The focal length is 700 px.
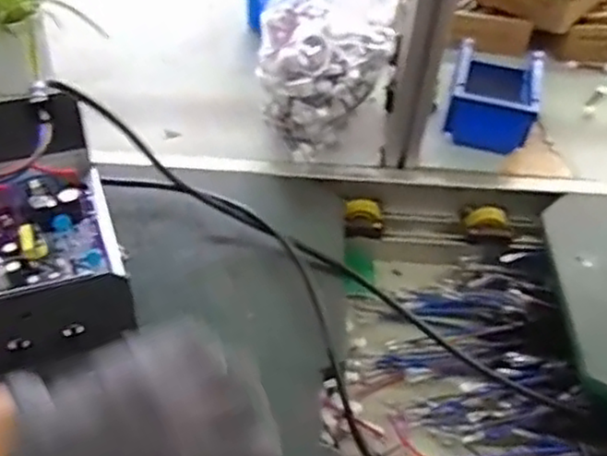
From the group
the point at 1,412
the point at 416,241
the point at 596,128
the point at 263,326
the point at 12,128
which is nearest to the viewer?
the point at 1,412

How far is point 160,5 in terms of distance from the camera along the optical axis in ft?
4.275

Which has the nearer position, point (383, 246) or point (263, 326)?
point (263, 326)

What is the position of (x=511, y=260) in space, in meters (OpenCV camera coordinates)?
(0.236, 0.037, 0.798)

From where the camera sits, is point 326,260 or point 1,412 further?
point 326,260

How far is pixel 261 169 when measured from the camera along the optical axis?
847 millimetres

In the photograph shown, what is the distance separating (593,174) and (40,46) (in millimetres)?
721

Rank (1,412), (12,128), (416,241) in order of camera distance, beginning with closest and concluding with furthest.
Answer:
(1,412) < (12,128) < (416,241)

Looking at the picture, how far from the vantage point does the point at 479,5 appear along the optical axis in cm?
105.6

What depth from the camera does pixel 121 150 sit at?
85.6 centimetres

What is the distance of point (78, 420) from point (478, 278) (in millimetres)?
515

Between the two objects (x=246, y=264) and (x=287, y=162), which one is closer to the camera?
(x=246, y=264)

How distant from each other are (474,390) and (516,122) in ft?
1.054

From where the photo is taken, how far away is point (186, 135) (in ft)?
2.890

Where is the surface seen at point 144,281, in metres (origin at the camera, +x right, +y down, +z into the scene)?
(-0.158, 0.053, 0.697)

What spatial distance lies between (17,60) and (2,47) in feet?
0.101

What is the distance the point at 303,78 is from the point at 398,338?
0.305 m

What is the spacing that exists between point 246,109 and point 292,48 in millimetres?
136

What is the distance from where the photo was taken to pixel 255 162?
851 millimetres

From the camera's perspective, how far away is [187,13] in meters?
1.331

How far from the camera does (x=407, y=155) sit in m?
0.830

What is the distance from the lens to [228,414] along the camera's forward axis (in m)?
0.402

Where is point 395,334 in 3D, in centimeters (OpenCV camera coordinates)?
(9.9, 11.5, 75.6)
